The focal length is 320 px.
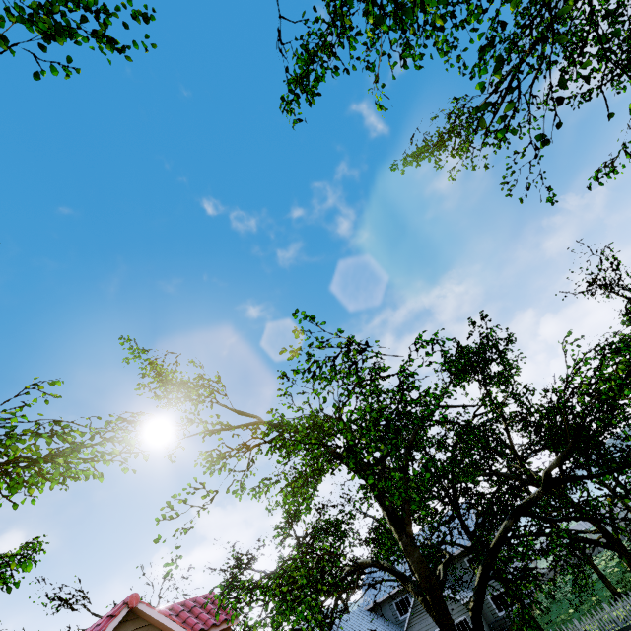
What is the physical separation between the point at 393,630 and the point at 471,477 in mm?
30630

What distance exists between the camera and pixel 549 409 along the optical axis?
11.2 metres

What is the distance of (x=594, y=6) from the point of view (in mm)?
17953

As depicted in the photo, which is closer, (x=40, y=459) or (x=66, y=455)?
(x=40, y=459)

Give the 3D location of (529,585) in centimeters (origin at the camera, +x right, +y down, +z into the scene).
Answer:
(546, 687, 804)

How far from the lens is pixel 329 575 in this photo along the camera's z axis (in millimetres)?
11859

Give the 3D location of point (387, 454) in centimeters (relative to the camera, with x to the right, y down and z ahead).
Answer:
(182, 348, 792)

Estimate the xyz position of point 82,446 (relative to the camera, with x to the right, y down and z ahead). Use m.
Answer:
(-6.44, 3.61, 8.71)

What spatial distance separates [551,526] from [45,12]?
22.8 metres

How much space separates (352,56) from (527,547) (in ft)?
41.8

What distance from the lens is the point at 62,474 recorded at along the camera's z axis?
820 cm

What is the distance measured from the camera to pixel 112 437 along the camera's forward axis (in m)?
8.25

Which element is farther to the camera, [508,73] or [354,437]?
[508,73]

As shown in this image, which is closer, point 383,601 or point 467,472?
point 467,472

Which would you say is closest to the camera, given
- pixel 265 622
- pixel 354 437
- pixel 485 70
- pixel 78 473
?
pixel 485 70

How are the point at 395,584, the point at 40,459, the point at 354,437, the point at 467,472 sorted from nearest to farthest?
the point at 354,437 → the point at 40,459 → the point at 467,472 → the point at 395,584

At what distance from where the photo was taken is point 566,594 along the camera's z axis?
28.0 m

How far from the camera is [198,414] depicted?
30.4 feet

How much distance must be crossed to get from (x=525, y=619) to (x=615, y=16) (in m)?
25.3

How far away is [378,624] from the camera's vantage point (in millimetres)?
31172

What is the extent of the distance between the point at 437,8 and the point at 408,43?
13533mm

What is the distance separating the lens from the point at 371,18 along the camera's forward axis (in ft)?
12.6

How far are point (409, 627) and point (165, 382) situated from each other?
116 feet
